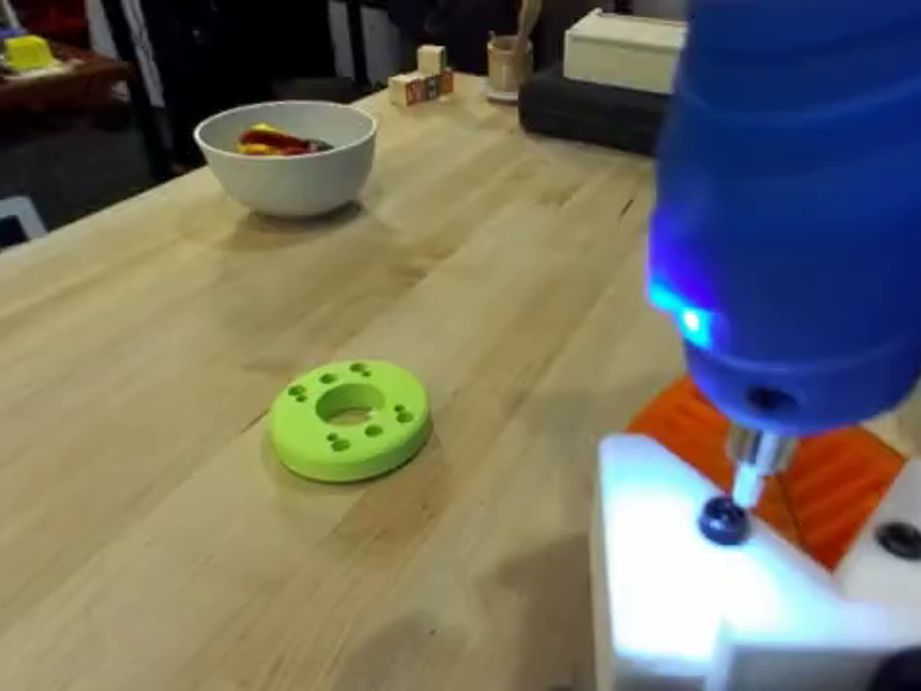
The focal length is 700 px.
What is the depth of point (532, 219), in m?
0.657
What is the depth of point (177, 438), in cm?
39.9
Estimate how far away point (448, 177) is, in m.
0.729
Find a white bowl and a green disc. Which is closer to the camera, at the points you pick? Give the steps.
White bowl: at (288, 185), depth: about 57.6 cm
Green disc: at (348, 413), depth: about 41.7 cm
Depths: 41.7 < 57.6
Answer: green disc
